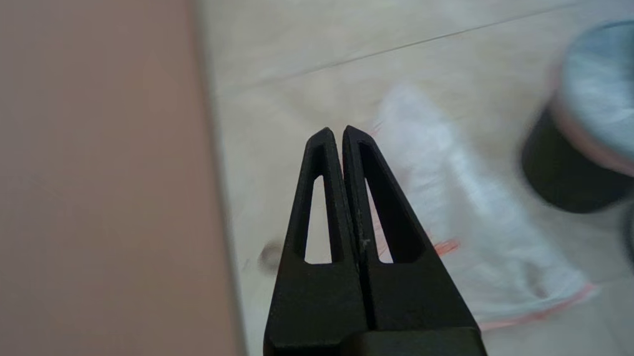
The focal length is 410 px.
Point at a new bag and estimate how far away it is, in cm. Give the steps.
Pixel: (465, 222)
Edges: (376, 120), (545, 315)
Size in the image = √((545 - 376)² + (315 - 120)²) = 258 px
Physical size ≈ 40.4 cm
Depth = focal length · physical size / size in the image = 410 · 40.4 / 258 = 64.2 cm
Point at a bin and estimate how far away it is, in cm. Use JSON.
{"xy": [565, 179], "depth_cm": 70.3}
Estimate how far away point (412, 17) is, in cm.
104.9
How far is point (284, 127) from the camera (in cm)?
96.3
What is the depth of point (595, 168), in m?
0.616
